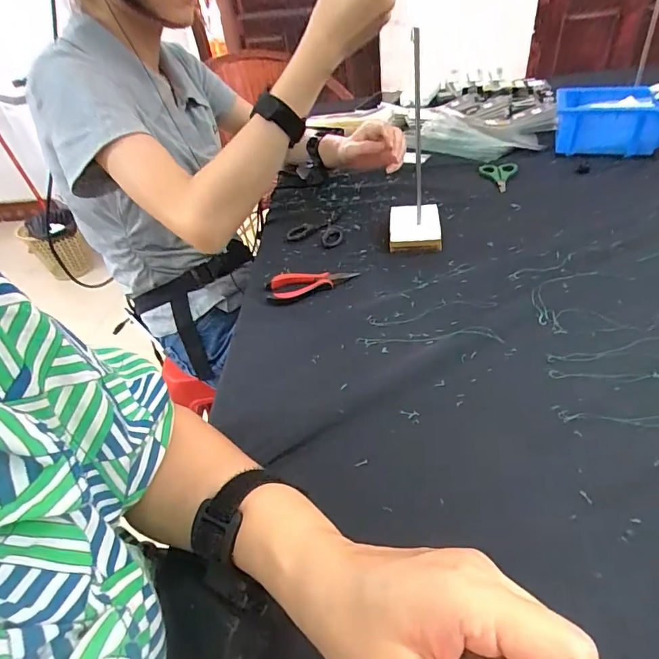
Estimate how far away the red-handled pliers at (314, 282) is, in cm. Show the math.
Opposite edges: (267, 297), (360, 274)
Real span parallel to the image plane ≈ 12.2 cm
Apparent span = √((360 - 267)² + (297 - 274)²) = 96 px
Focal length ≈ 440 px
Depth = focal length × real span / apparent span = 440 × 12.2 / 96 = 55.9 cm
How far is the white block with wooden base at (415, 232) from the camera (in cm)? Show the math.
Opposite edges: (389, 228), (441, 228)
Real span parallel to the image plane ≈ 7.5 cm
Apparent span = 441 - 389 = 52 px
Depth = focal length × real span / apparent span = 440 × 7.5 / 52 = 63.5 cm
